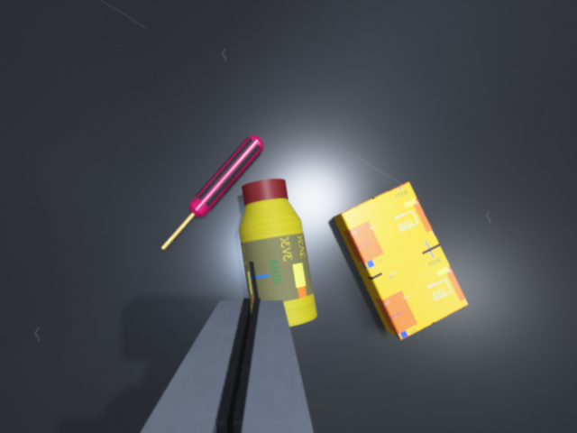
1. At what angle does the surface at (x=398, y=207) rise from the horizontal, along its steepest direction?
0 deg.
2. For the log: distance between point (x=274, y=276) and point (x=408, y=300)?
9 centimetres.
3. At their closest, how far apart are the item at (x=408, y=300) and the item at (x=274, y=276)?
3 centimetres.
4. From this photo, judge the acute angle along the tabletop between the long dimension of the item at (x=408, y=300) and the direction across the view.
65 deg.
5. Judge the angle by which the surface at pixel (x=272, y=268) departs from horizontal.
10 deg.
